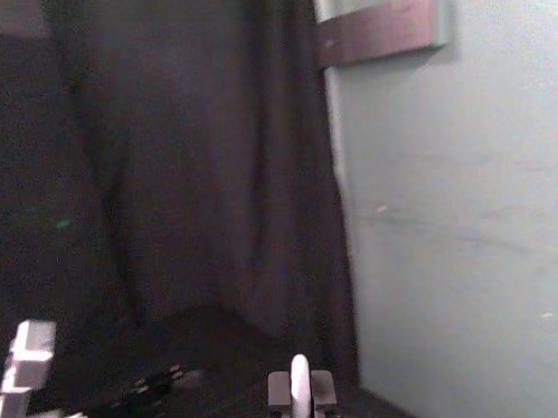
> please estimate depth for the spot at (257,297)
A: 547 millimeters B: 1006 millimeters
B: 1006 millimeters
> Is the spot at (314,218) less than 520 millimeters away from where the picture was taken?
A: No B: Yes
A: No
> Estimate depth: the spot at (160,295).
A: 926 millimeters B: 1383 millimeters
A: 926 millimeters
